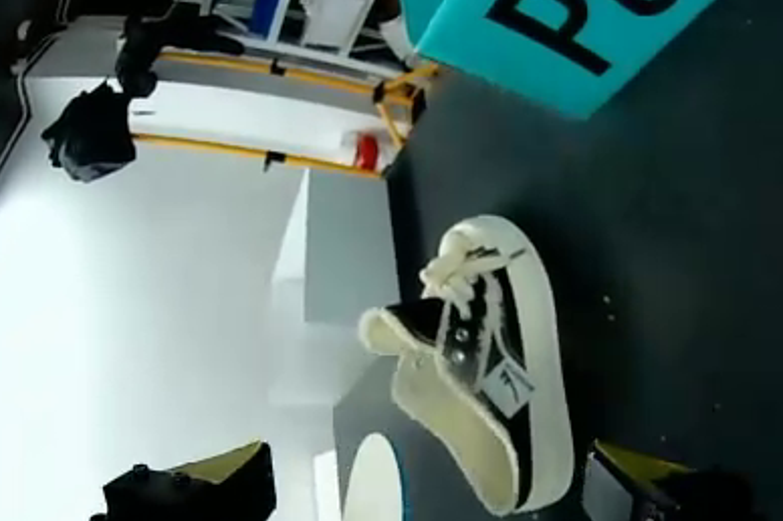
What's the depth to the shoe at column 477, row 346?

30.2 cm

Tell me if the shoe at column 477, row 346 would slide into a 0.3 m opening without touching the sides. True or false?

True

